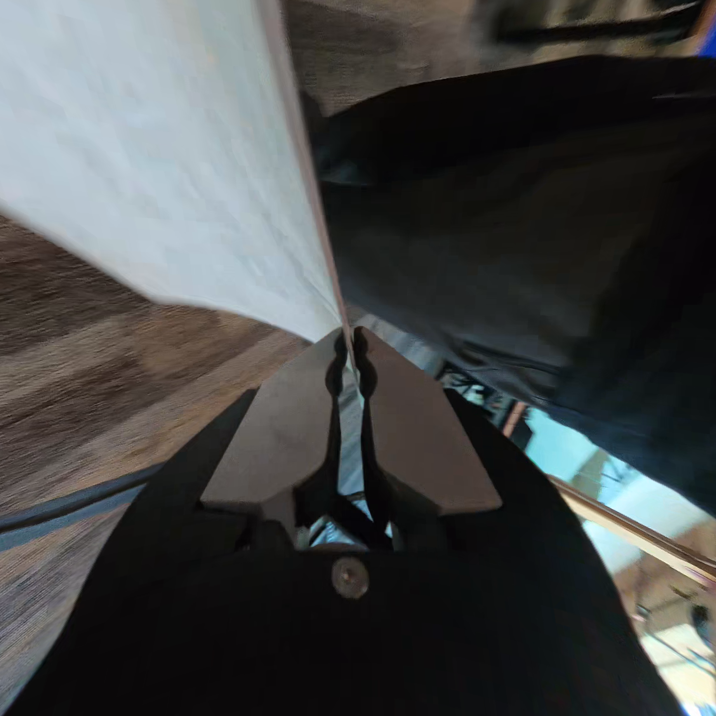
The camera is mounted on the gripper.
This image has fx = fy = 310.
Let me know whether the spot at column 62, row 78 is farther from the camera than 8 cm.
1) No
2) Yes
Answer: 2) Yes
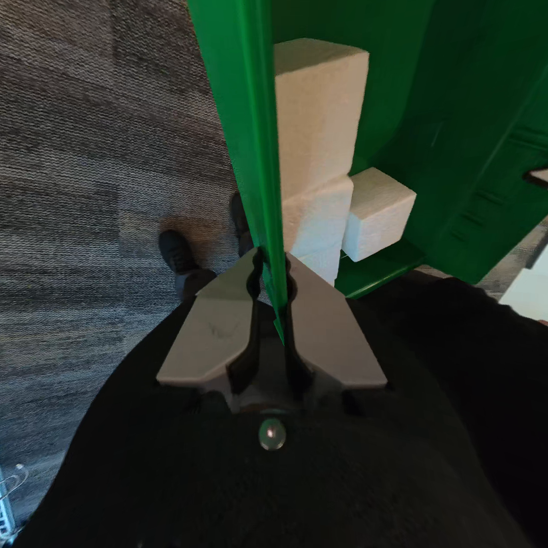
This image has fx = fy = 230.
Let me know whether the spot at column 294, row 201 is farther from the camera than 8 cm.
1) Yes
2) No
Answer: 1) Yes
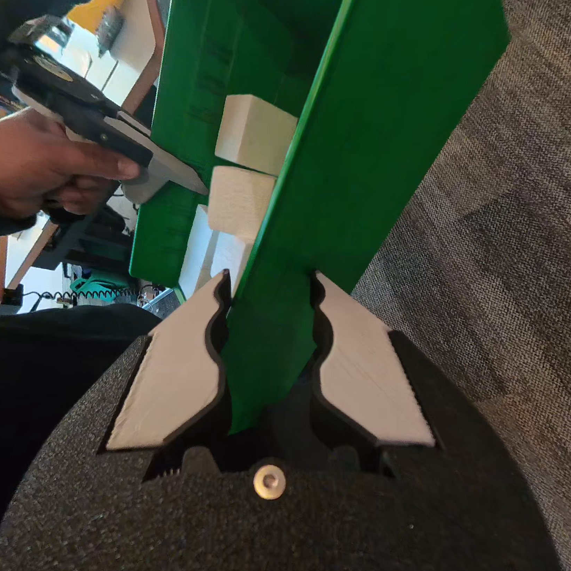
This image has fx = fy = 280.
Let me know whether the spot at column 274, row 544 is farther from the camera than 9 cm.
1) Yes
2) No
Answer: 2) No
